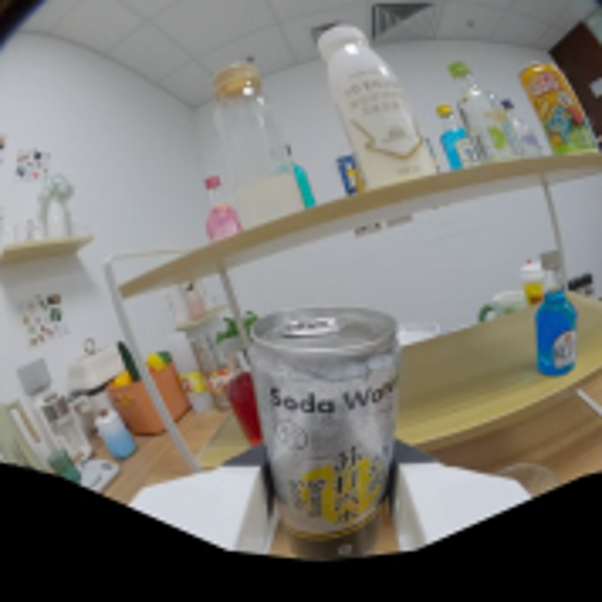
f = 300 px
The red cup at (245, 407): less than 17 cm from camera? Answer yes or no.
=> No
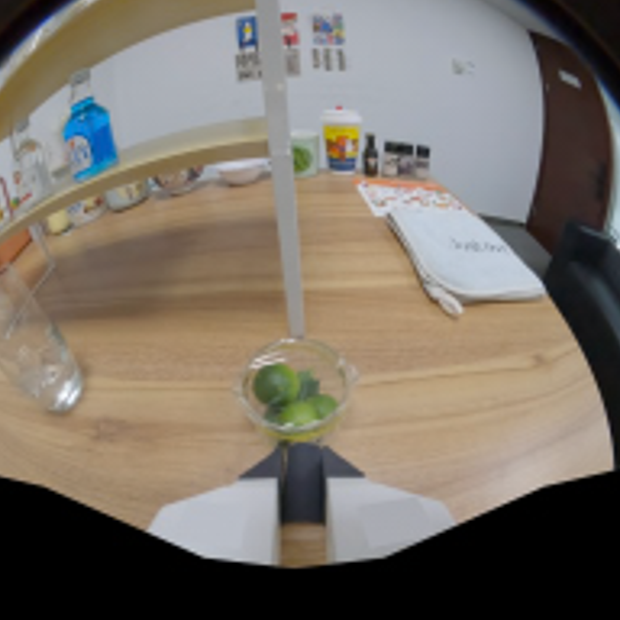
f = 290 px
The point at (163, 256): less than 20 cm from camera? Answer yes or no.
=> No
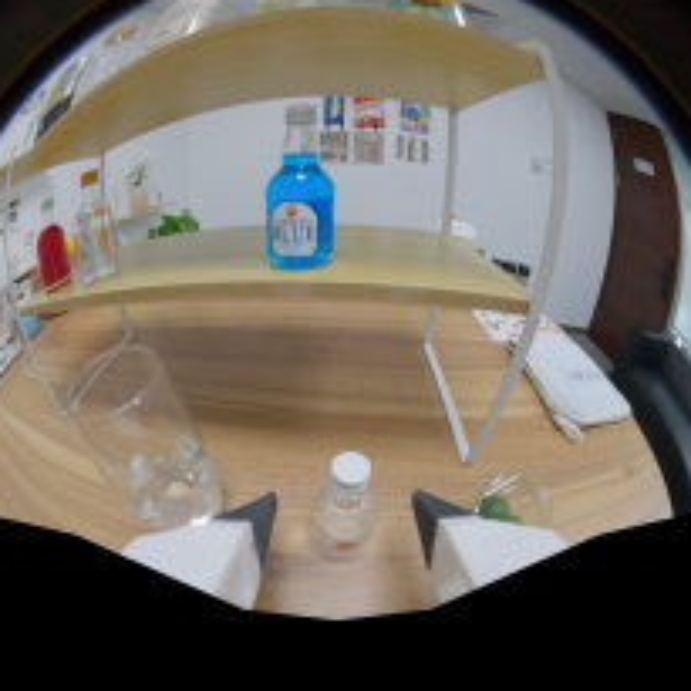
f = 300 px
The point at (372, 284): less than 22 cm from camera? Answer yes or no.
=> Yes
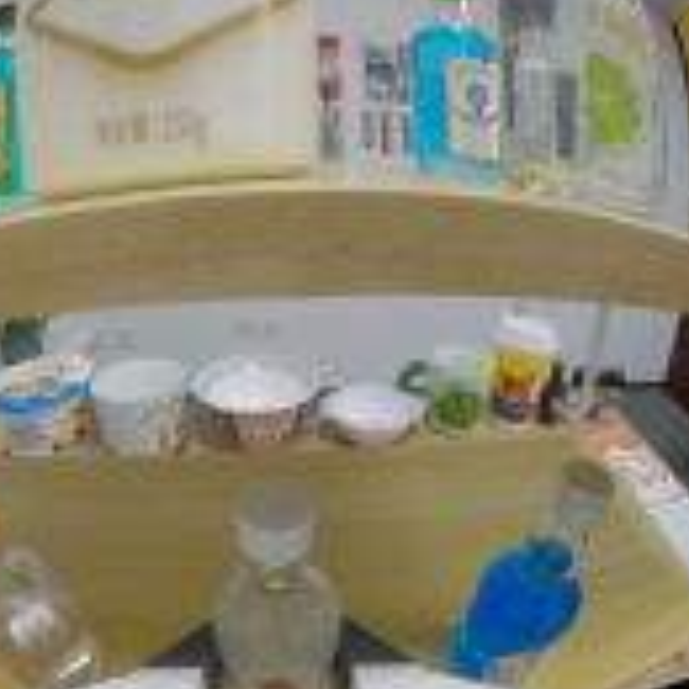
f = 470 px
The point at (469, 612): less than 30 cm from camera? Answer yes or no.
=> Yes
